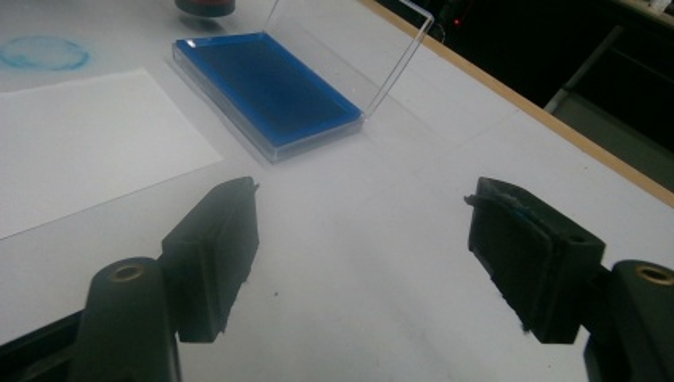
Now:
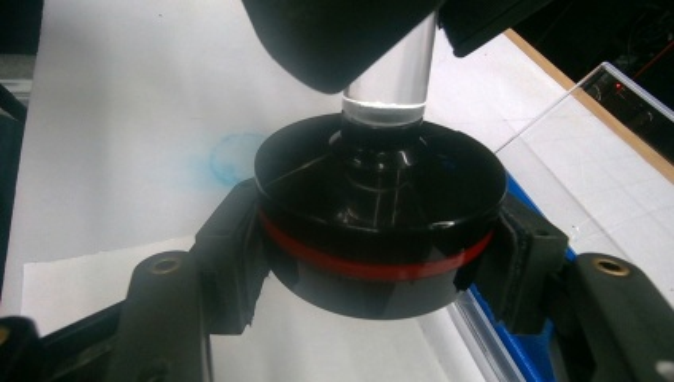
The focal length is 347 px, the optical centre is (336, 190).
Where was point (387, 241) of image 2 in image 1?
out of view
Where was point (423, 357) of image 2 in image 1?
[197, 143]
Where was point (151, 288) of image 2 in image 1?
on the gripper
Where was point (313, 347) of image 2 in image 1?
[104, 145]
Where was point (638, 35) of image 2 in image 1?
out of view
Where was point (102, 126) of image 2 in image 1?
out of view
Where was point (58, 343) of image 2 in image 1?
on the gripper
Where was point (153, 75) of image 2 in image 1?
out of view
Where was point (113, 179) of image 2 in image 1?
out of view
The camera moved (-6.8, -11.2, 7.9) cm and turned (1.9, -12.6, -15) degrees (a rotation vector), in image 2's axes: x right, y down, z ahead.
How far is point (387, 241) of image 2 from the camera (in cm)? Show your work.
Same point in image 1: out of view, so can't triangulate
Estimated depth ≈ 6.4 cm
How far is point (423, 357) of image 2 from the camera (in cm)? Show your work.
Same point in image 1: (197, 143)
Lens distortion: small
With the camera's turn undone = (197, 143) rotated by (-1.9, 12.6, 15) degrees = (293, 134)
Shift in y = 134 - 357 = -223 px
Pixels from centre = 134 - 190 = -56 px
Depth = (focal length · move down - pixels from centre · move ahead) / shift = (347 · (-11.2) - (-56) · 7.9) / (-223) = (-3886.4 - (-442.4)) / (-223) = -3444 / (-223) = 15.4 cm
